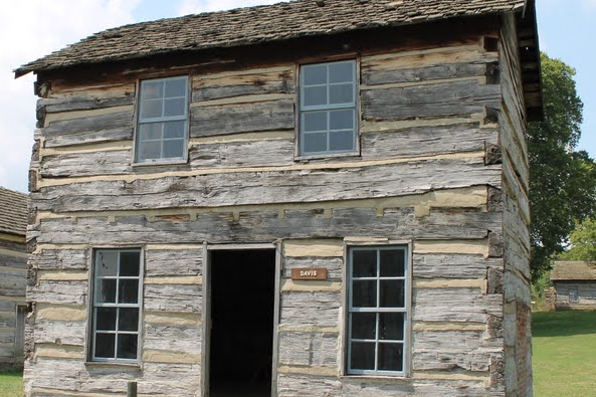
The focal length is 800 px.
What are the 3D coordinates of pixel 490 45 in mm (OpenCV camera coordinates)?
(2500, -1995, 10872)

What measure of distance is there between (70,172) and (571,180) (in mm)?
33981

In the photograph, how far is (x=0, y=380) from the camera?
21.1 meters

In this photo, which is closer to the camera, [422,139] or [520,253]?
[422,139]

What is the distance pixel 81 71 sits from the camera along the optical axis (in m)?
12.5

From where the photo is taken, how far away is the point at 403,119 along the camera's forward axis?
36.1ft

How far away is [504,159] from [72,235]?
251 inches

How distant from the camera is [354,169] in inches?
434

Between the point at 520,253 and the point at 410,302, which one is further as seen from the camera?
the point at 520,253

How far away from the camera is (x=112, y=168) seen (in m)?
12.1

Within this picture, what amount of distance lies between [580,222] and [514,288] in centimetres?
3894

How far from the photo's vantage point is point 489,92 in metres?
10.7

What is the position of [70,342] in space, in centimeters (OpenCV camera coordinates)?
(-344, 218, 1188)

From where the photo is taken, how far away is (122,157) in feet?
39.8

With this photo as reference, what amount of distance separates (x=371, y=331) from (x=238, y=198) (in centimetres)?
261

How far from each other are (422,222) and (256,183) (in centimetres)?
237

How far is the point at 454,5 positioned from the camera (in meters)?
11.1

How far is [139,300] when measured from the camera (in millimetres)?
11650

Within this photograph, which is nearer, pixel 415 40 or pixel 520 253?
pixel 415 40

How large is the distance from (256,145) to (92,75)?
304 centimetres

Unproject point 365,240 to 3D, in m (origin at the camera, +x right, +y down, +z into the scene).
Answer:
(0.88, 0.56, 10.78)
